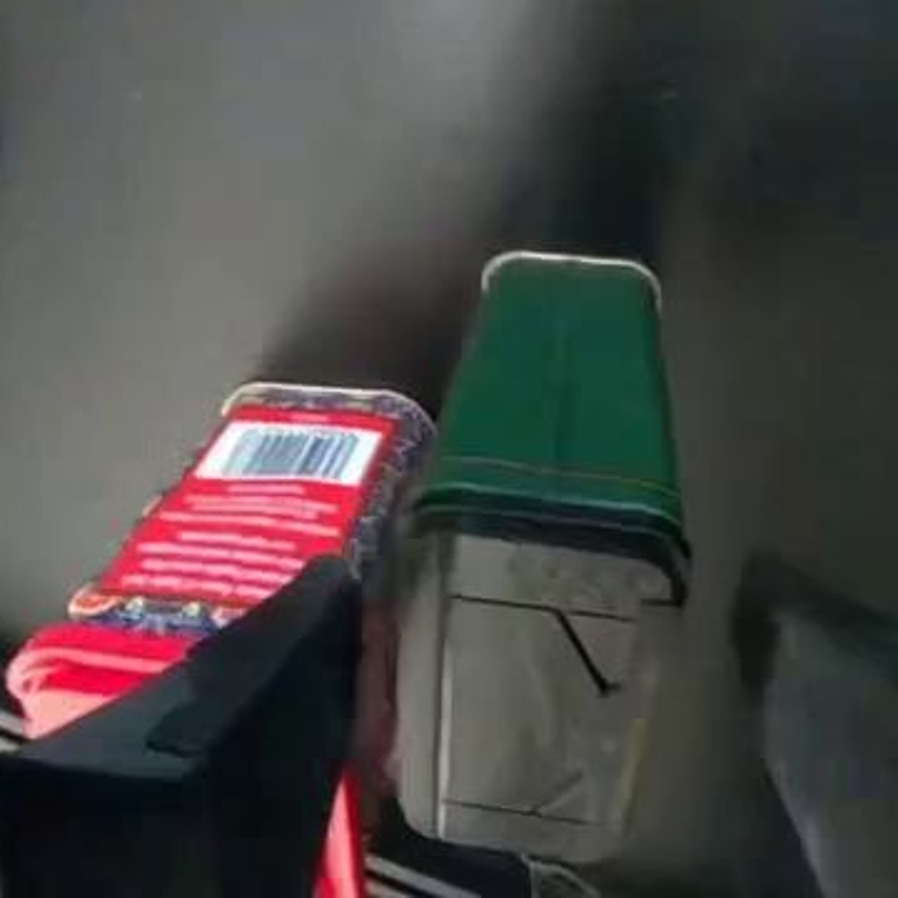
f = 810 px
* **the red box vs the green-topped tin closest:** The green-topped tin.
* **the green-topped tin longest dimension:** 10.1 centimeters.
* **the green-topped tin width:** 3.1 centimeters.
